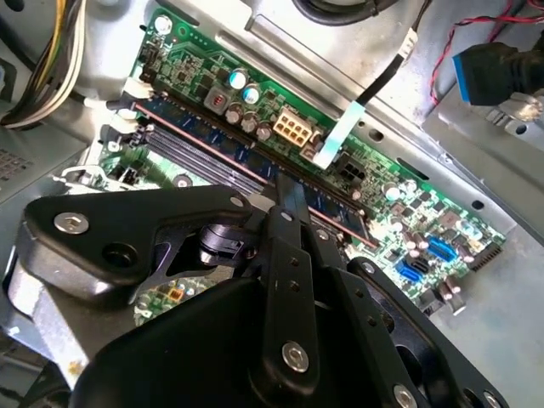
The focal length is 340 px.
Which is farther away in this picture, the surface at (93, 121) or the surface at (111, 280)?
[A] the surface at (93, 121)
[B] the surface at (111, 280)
[A] the surface at (93, 121)
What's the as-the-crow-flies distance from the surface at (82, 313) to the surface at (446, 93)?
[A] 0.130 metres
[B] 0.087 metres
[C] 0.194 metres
[C] 0.194 metres
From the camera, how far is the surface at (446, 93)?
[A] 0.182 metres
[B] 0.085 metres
[A] 0.182 metres
